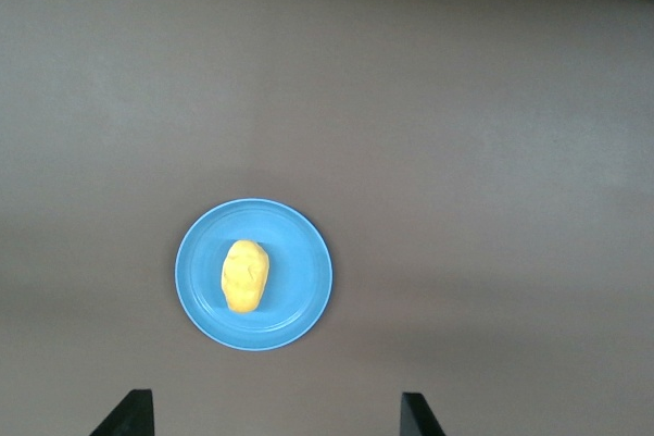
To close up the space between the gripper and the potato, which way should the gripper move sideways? left
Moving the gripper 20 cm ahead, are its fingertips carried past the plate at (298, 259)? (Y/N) N
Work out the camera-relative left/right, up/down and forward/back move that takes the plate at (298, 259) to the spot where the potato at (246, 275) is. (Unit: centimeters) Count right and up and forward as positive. [-6.0, -1.8, -5.3]
